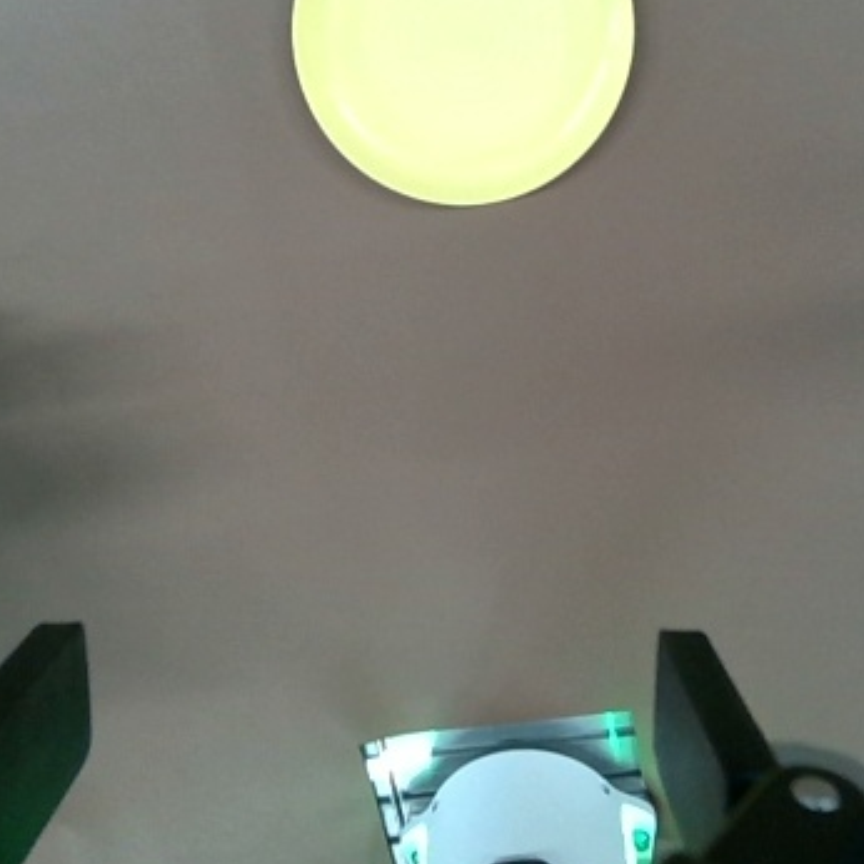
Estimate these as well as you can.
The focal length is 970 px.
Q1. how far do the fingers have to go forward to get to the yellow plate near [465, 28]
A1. Around 15.4in

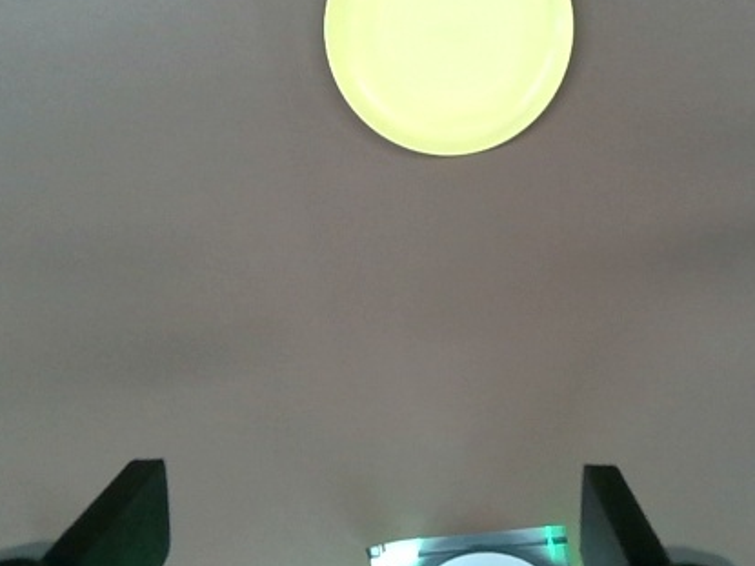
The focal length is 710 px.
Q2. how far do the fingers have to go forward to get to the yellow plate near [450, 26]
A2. Around 15.4in

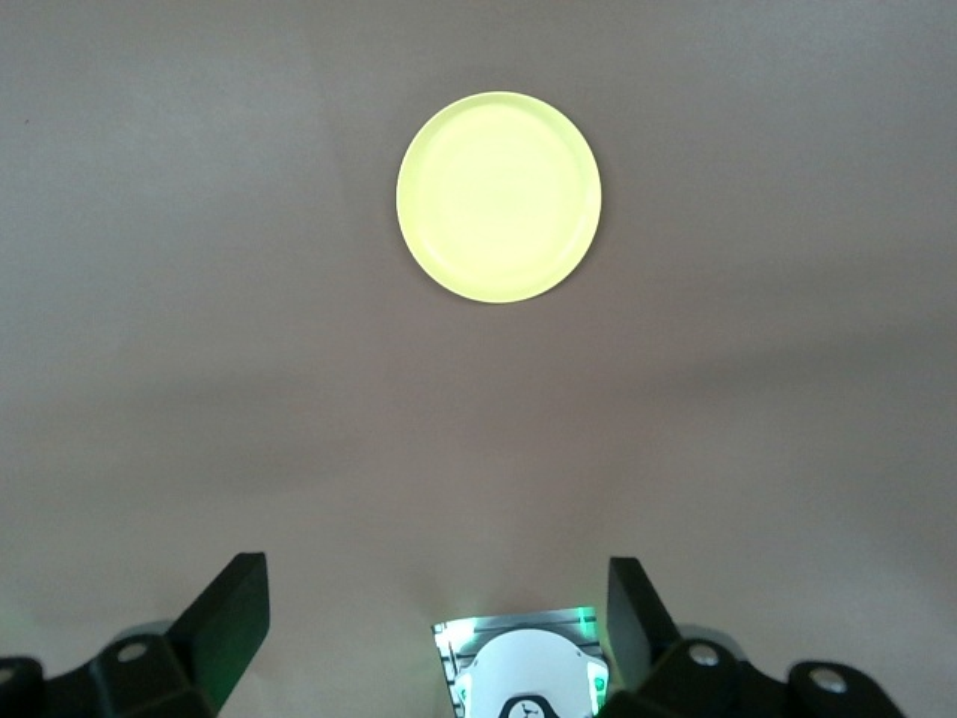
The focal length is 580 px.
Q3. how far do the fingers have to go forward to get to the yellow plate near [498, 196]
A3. Around 15.4in

